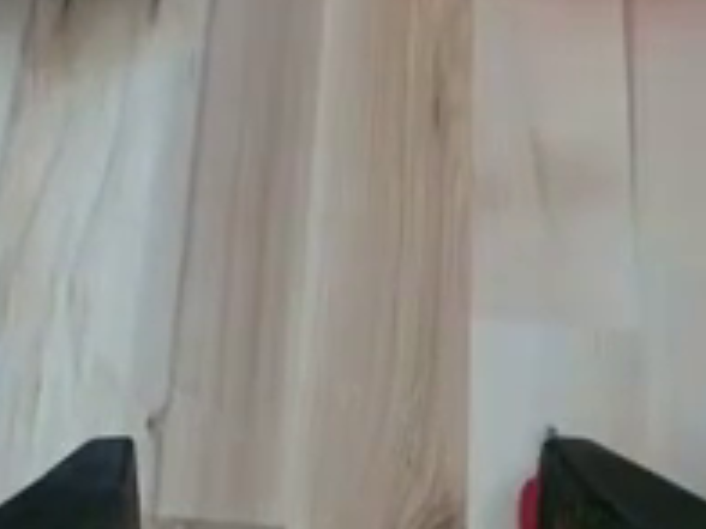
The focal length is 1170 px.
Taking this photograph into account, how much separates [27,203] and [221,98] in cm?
6.3

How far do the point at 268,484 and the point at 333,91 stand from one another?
4.54 inches

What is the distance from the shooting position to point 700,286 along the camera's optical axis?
1.037 feet

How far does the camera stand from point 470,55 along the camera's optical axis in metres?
0.343

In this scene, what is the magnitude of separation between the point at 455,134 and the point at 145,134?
0.086 metres

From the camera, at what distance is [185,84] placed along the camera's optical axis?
0.332 metres

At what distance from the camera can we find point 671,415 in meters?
0.300

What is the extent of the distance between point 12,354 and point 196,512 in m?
0.064

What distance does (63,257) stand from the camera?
0.306 meters

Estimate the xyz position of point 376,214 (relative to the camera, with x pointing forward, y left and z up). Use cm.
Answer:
(31.9, -0.5, 1.3)

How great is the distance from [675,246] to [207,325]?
0.126 m

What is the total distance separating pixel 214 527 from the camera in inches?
10.98

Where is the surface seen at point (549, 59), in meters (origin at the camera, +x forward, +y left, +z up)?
(0.344, -0.055, 0.059)

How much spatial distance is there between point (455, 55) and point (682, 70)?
0.212 feet

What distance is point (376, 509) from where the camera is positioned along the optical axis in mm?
284

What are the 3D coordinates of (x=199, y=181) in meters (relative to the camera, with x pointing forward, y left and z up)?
(0.319, 0.043, 0.023)

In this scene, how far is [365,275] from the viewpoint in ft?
1.020

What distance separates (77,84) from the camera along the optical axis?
1.082ft
